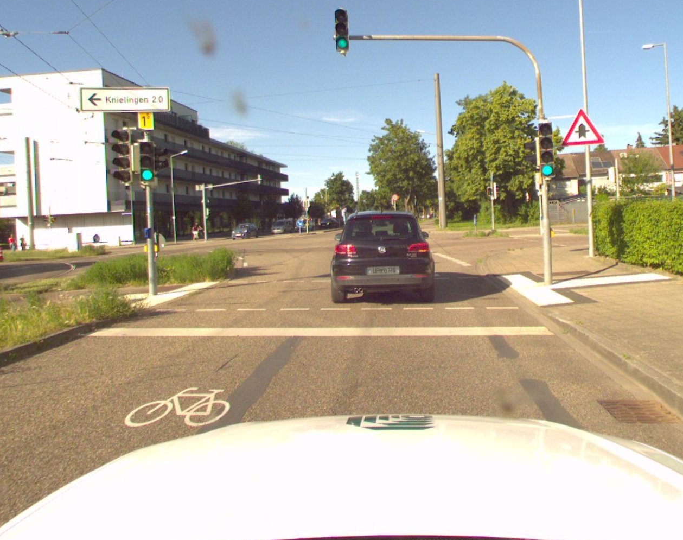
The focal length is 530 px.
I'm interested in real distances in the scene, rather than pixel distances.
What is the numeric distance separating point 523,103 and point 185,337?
38.4 meters

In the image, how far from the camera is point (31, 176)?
51.2 metres

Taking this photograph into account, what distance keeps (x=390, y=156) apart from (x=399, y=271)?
5108 centimetres

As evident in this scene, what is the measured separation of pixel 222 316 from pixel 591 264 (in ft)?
30.6

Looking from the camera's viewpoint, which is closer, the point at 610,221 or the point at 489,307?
the point at 489,307

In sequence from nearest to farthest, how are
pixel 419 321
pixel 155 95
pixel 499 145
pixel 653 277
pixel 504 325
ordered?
pixel 504 325, pixel 419 321, pixel 653 277, pixel 155 95, pixel 499 145

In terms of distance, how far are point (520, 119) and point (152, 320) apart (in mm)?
36381

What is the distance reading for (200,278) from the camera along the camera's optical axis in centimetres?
1380

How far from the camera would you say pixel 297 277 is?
1405cm

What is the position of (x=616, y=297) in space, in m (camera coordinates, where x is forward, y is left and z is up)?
(8.51, -4.61, -0.44)

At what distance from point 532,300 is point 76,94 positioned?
9844mm

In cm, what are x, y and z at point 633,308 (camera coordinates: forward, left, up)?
(725, -417, -54)

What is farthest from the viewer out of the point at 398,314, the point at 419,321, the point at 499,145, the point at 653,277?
the point at 499,145

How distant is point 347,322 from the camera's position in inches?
313

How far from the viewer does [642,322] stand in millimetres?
6329

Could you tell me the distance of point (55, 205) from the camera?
51.1 m

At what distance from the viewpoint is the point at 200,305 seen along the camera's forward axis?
9.89 metres

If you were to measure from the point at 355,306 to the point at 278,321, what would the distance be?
1588mm

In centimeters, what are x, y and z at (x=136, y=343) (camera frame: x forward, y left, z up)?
(692, 251, -87)

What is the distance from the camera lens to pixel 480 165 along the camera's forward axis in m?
38.5

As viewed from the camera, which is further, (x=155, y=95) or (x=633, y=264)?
(x=633, y=264)

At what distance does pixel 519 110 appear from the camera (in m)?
38.2

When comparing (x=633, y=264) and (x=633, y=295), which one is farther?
(x=633, y=264)
